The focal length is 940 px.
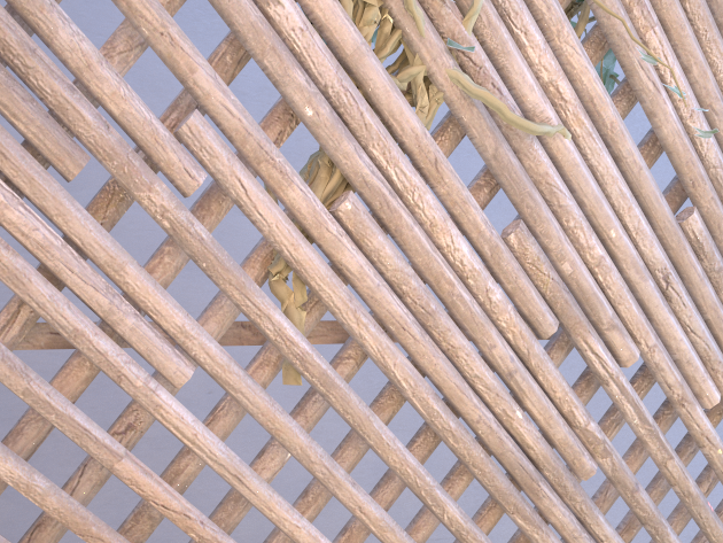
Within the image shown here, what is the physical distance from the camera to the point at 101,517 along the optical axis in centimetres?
248

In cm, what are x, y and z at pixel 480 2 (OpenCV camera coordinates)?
(14, -28, 130)

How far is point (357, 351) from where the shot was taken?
129 centimetres

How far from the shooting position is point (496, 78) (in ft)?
4.35

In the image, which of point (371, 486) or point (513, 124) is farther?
point (371, 486)

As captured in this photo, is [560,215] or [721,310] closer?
[560,215]

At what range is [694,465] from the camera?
3.16 meters

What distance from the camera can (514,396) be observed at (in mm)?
1356

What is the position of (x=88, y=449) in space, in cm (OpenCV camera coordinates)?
(-30, 18, 107)

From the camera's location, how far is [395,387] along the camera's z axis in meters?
1.32

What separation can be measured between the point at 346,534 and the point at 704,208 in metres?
0.70

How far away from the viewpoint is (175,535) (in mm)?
2539

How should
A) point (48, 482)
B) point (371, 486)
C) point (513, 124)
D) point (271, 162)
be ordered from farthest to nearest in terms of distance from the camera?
point (371, 486) > point (513, 124) > point (271, 162) > point (48, 482)

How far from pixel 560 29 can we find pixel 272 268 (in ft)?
1.52

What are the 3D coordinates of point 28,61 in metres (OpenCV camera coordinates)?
(-0.31, -0.17, 1.08)

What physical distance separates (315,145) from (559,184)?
1.43m

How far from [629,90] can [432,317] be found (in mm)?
459

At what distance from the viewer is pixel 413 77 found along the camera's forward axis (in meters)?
1.30

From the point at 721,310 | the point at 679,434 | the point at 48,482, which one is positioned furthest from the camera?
the point at 679,434

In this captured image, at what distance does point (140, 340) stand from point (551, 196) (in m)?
0.57

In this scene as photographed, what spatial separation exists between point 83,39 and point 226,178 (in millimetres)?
172

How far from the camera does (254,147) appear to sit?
1.18 metres

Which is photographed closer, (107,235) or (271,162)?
(107,235)
